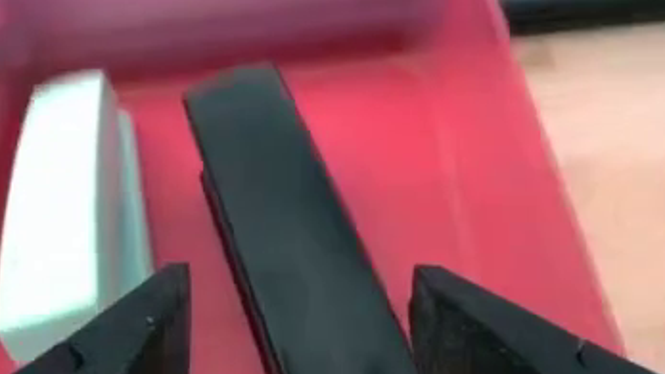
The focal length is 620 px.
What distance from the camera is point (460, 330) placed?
88 millimetres

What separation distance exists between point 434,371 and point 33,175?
0.435ft

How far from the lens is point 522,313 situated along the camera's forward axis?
3.46 inches

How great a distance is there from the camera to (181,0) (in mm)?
225

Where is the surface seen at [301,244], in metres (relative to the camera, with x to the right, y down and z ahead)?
(-0.008, 0.014, 0.151)

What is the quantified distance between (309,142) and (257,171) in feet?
0.053

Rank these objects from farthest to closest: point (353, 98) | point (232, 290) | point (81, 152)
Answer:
point (353, 98)
point (232, 290)
point (81, 152)

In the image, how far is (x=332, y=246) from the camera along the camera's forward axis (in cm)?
15.1

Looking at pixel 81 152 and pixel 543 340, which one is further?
pixel 81 152

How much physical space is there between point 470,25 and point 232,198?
3.70 inches

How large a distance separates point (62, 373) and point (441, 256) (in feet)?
0.520

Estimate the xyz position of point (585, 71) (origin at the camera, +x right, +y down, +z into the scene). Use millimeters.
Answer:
(95, -44, 251)

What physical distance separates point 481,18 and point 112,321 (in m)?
0.145

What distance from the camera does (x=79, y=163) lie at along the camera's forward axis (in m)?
0.176

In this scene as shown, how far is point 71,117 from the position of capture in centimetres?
19.6

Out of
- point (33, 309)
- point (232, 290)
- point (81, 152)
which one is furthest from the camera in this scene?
point (232, 290)

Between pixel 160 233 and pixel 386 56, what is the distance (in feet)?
0.368

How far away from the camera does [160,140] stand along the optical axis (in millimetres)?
247

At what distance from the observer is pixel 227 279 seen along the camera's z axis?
209 mm

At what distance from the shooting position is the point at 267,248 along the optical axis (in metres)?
0.151

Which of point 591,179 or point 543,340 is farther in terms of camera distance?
point 591,179

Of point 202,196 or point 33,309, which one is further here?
point 202,196

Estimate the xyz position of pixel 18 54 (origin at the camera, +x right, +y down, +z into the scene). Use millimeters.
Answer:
(-124, -52, 228)
